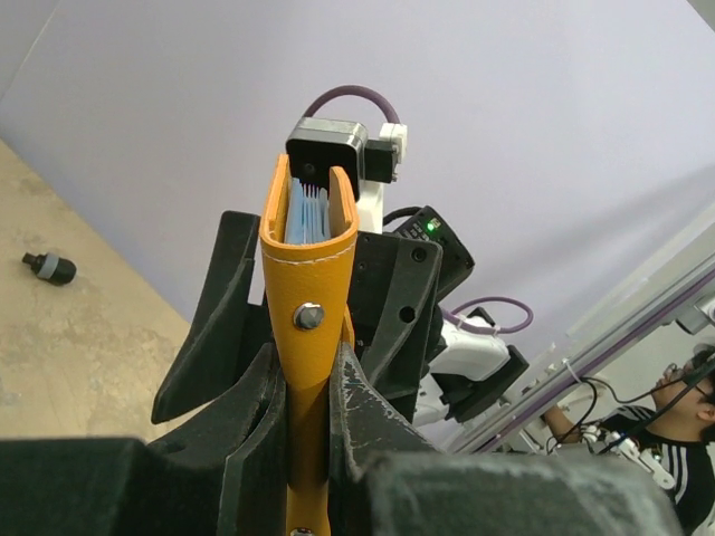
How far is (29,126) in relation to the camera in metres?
0.850

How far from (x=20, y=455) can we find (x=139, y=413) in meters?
0.686

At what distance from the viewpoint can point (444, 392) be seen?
23.29 inches

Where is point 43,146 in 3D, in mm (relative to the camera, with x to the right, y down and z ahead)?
(-578, -223, 852)

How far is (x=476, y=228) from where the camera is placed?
81.2cm

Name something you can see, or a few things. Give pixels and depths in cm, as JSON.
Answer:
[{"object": "holder", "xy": [307, 289], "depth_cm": 9.9}]

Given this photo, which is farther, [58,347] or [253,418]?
[58,347]

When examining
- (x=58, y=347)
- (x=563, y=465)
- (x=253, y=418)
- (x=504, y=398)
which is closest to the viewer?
(x=563, y=465)

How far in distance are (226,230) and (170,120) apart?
0.640 meters

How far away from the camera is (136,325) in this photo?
750mm

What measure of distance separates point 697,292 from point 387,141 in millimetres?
623

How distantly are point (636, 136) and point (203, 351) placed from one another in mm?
772

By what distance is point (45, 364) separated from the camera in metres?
0.578

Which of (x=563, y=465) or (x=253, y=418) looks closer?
(x=563, y=465)

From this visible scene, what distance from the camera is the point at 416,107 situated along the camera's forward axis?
78.1 centimetres

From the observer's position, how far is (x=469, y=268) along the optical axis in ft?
1.102

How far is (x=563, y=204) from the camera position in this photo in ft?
2.589

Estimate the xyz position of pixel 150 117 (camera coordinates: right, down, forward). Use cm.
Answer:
(-35.8, -25.9, 81.2)
